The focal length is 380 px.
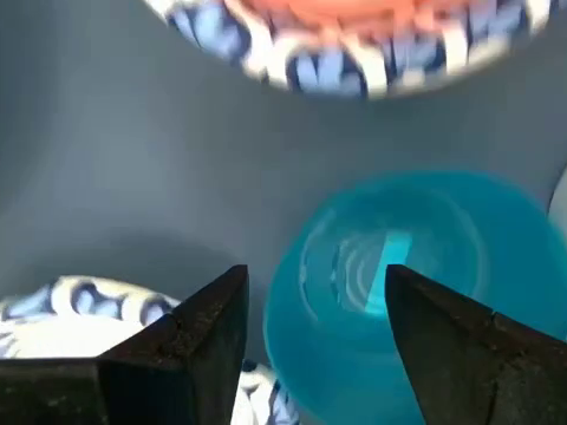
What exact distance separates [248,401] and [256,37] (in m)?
0.148

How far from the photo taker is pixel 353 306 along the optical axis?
19.5cm

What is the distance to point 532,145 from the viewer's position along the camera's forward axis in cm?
17.8

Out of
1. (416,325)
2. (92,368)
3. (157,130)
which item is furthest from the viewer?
(157,130)

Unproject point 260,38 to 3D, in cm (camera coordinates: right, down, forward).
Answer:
(-0.7, -5.5, 12.1)

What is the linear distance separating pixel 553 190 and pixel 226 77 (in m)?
0.165

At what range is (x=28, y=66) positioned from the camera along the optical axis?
0.160 m

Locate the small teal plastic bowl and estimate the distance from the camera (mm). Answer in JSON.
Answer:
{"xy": [448, 242], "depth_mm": 186}

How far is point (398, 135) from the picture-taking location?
0.174 m

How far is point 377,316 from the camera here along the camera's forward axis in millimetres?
196

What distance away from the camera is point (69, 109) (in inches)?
6.50

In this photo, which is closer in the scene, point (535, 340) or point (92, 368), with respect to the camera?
point (92, 368)

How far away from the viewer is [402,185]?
7.03 inches

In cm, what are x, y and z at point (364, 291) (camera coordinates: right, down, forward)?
(4.1, 4.0, 19.3)

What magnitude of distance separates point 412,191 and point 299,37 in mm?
92

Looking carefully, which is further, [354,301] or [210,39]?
[354,301]

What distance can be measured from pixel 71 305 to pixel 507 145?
0.654ft

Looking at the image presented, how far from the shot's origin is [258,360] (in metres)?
0.199
